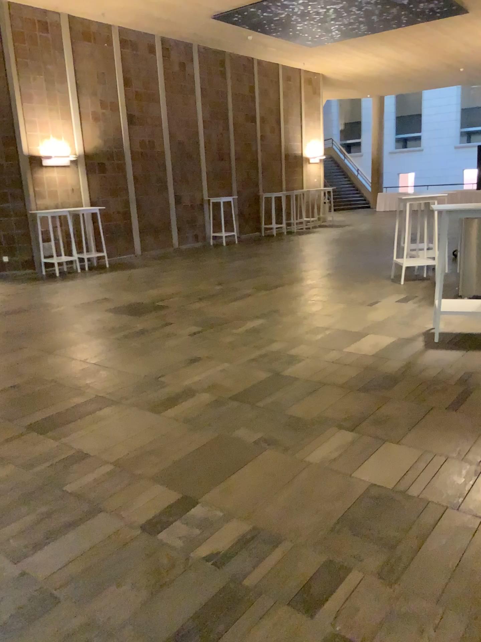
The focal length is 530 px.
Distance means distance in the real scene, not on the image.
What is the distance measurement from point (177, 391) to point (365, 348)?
5.79 ft

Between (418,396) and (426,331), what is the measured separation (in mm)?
1452

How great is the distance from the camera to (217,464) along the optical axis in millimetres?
2934

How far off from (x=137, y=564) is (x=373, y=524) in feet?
3.35

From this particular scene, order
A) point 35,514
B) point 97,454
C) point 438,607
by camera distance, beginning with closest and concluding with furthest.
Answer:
point 438,607 < point 35,514 < point 97,454

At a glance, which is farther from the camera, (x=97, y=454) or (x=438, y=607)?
(x=97, y=454)

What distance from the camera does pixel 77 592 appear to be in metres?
2.05

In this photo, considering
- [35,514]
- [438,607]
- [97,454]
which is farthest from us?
[97,454]

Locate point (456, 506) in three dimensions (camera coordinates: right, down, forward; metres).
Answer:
(0.99, 0.88, 2.43)

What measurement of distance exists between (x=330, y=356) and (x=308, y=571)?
2.64 meters

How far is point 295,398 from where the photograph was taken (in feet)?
12.3

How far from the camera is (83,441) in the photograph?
3.29 meters

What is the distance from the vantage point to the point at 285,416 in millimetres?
3486

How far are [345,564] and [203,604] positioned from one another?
582 mm

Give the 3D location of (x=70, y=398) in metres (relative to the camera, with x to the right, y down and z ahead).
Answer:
(-1.26, 0.63, 3.96)

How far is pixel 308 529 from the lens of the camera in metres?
2.34

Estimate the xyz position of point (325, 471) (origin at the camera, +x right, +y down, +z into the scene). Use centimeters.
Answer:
(45, 83, 280)

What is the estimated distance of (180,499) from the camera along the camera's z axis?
2619 mm

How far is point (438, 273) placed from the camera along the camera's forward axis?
15.4 feet

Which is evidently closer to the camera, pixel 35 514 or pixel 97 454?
pixel 35 514

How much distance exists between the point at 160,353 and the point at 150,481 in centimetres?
214

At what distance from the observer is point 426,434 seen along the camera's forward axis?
10.3 feet
